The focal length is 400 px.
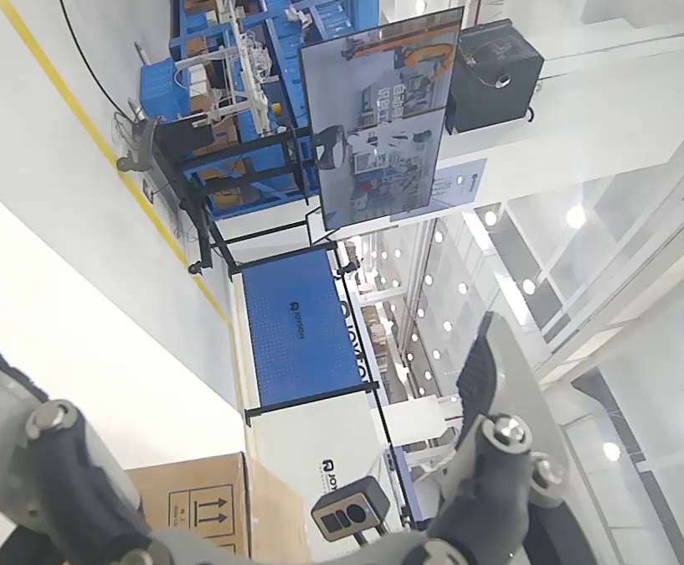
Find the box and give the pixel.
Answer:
[196, 496]

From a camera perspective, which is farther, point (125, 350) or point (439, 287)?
point (439, 287)

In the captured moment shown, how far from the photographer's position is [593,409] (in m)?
5.302

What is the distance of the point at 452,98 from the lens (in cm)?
329.4

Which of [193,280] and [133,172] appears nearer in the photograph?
[133,172]

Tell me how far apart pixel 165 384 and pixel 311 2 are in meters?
4.290

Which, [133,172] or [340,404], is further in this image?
[340,404]

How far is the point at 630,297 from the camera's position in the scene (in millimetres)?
4357

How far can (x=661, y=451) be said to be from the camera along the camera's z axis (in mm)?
4536

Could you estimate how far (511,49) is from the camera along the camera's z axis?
3.334m

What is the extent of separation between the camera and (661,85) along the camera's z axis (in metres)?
3.508

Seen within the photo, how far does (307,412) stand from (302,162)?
6.337 ft

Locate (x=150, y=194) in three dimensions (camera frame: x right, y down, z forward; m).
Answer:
(-1.180, -0.545, 2.371)

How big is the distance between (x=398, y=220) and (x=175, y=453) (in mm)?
3309

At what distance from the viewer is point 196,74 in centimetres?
293.1

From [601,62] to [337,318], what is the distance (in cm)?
310.2

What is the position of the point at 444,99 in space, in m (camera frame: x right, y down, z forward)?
(0.600, -1.080, 2.487)

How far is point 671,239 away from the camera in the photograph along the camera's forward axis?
4061 mm
